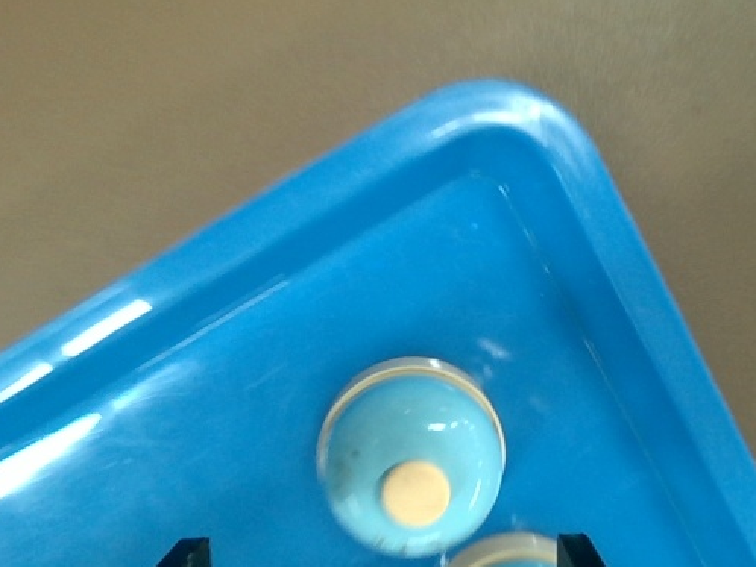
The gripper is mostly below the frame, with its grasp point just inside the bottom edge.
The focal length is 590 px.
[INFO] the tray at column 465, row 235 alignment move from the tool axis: 1.0 inches to the right; 3.5 inches up
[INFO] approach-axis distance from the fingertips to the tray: 1.7 inches
